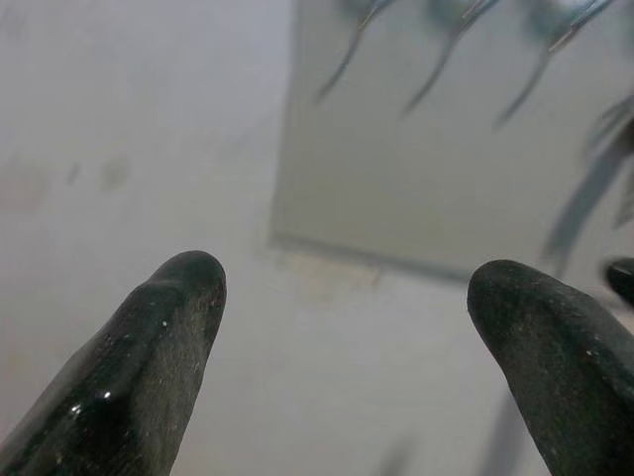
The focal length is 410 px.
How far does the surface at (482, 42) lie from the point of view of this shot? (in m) Approximately 0.26 meters.
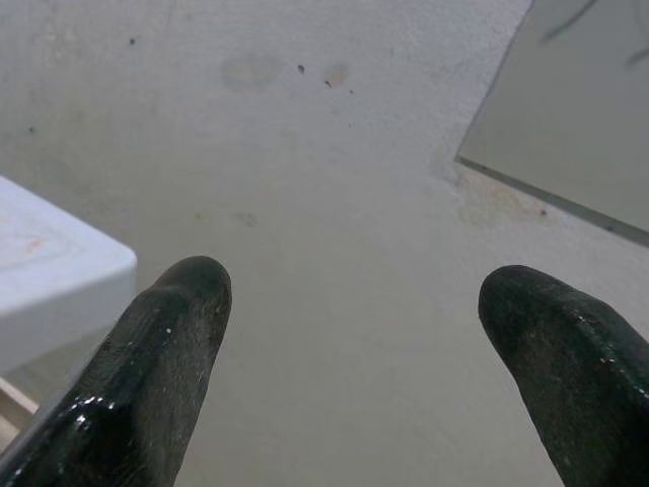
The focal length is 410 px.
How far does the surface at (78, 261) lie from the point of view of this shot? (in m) Approximately 0.27 meters.
